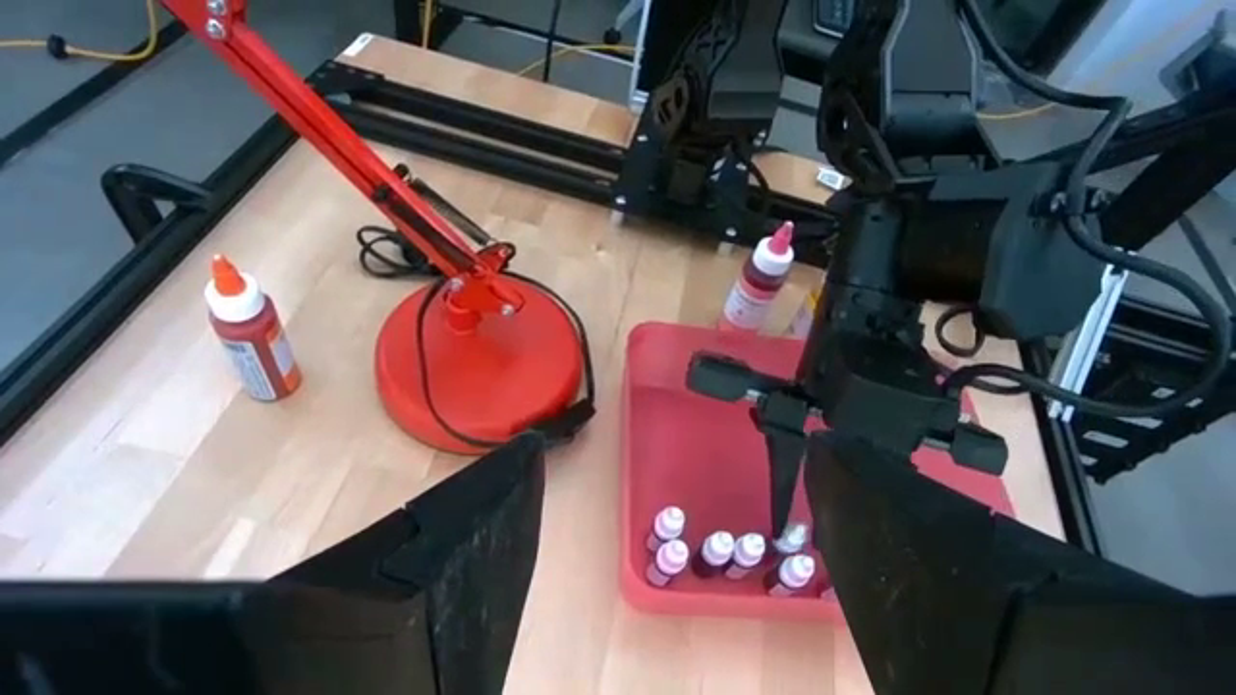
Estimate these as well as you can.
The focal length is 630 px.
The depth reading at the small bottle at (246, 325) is 363 millimetres.
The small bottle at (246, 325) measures 35 millimetres across.
